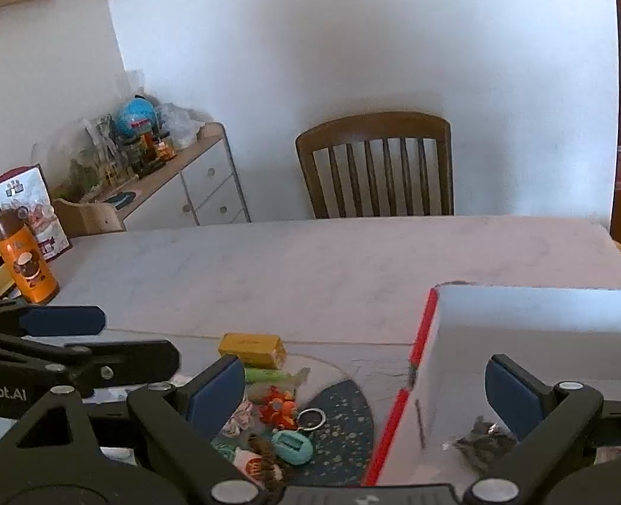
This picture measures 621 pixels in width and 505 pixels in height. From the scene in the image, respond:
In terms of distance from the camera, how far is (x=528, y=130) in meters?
1.185

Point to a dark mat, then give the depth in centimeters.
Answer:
(346, 422), 40.4 centimeters

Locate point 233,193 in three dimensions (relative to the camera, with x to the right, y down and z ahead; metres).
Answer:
(-0.269, -0.202, 1.514)

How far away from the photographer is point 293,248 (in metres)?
0.715

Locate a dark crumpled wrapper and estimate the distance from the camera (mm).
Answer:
[483, 444], 313 mm

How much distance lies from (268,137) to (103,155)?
0.547 metres

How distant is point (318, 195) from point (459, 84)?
1.776 feet

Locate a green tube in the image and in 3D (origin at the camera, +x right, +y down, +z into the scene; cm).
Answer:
[262, 375], at (-5.4, 13.2, 46.4)

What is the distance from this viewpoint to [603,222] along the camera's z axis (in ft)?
4.132

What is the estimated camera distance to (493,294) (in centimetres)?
35.8

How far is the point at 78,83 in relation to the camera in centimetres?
121.9

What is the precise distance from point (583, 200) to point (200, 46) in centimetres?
135.7

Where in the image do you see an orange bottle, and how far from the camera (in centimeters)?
(22, 263), 70.9 centimeters

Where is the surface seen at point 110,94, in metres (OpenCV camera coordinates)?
(-0.711, -0.540, 1.366)

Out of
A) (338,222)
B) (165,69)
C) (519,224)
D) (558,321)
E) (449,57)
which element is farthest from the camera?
(165,69)

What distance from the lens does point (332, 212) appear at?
1.402 meters

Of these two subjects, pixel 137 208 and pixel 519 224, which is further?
pixel 137 208

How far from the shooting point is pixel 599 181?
1.188 metres

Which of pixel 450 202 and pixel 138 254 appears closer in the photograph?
pixel 138 254

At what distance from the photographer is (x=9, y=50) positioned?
3.056ft

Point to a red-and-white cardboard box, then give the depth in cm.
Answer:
(578, 329), 33.8 cm

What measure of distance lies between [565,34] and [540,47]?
0.090 metres

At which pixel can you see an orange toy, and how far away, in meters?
[278,403], 0.418 meters
